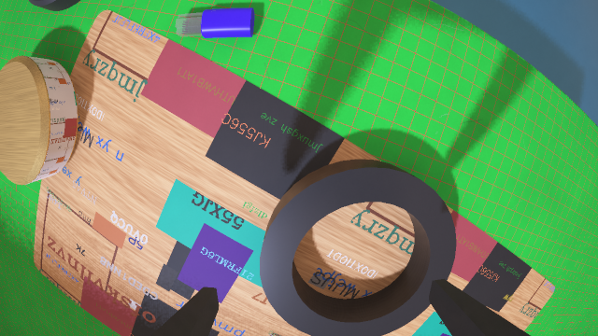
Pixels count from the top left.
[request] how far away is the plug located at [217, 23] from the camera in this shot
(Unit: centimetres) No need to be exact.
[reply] 13 centimetres
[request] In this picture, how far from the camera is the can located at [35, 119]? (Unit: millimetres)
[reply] 111 millimetres
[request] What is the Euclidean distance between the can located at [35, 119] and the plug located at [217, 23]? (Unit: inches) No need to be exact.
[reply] 5 inches
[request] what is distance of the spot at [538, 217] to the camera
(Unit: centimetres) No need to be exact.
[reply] 16 centimetres
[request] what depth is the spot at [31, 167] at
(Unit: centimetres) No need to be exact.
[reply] 12 centimetres
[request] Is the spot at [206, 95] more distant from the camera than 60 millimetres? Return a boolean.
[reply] true
